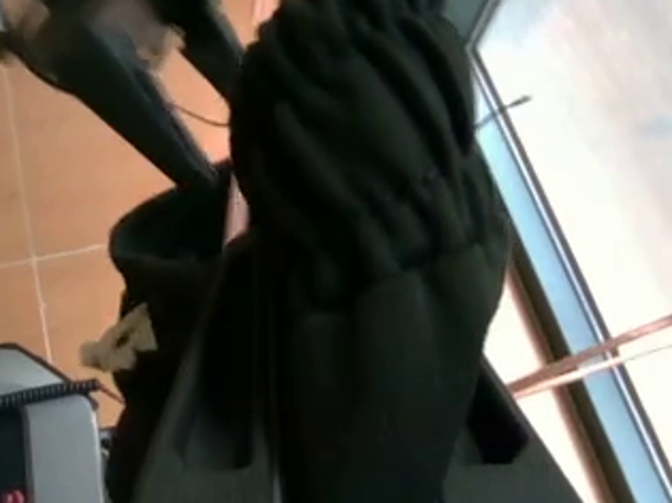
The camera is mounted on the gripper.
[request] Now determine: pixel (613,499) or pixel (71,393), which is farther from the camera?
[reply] pixel (613,499)
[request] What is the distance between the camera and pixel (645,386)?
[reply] 137 centimetres
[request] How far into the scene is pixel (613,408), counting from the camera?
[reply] 135 centimetres
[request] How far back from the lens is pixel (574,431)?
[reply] 134 centimetres
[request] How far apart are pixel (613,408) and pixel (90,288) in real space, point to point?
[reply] 101 centimetres
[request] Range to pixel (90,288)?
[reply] 126 centimetres
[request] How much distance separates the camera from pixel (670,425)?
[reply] 134 centimetres
